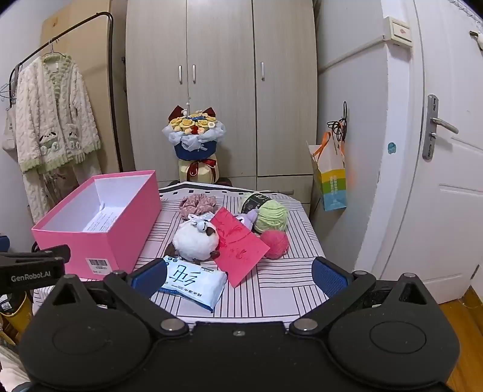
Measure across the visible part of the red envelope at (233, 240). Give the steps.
Real size ≈ 8.9 cm
Endpoints: (215, 261), (246, 227)
Size in the image = √((246 - 215)² + (261 - 227)²) = 46 px
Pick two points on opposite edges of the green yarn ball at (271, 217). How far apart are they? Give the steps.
Real size ≈ 6.6 cm
Endpoints: (258, 213), (286, 223)
Size in the image = √((286 - 258)² + (223 - 213)²) = 30 px
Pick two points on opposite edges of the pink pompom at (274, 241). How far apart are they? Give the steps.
Real size ≈ 5.7 cm
Endpoints: (271, 229), (279, 257)
Size in the image = √((279 - 271)² + (257 - 229)²) = 29 px
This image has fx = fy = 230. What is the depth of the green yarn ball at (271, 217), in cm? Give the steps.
Depth = focal length · real size / size in the image = 230 · 6.6 / 30 = 50.6 cm
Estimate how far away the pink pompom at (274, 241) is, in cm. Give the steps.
Depth = focal length · real size / size in the image = 230 · 5.7 / 29 = 45.2 cm
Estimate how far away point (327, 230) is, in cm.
114.7
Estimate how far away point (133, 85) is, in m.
1.011
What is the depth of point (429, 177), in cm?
58.4
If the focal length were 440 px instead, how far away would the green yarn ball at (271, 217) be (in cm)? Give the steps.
Depth = focal length · real size / size in the image = 440 · 6.6 / 30 = 96.8 cm
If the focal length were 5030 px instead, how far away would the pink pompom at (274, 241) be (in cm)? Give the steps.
Depth = focal length · real size / size in the image = 5030 · 5.7 / 29 = 988.7 cm
